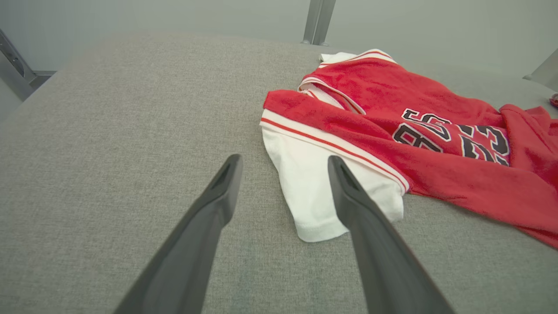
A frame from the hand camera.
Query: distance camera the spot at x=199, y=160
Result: Roughly 8.5 inches.
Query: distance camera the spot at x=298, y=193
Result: Roughly 7.2 inches.
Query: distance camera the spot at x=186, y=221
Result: Roughly 2.7 inches.
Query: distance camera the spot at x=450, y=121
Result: Roughly 11.5 inches.
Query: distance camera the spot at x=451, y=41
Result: Roughly 29.2 inches.
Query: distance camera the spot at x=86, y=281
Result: Roughly 6.0 inches.
